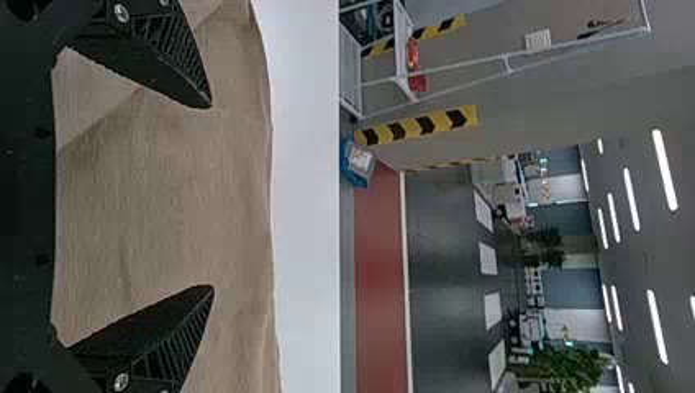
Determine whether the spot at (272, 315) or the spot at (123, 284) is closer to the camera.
The spot at (123, 284).

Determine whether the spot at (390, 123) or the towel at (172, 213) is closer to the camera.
The towel at (172, 213).

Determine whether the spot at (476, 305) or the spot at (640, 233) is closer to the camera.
The spot at (476, 305).

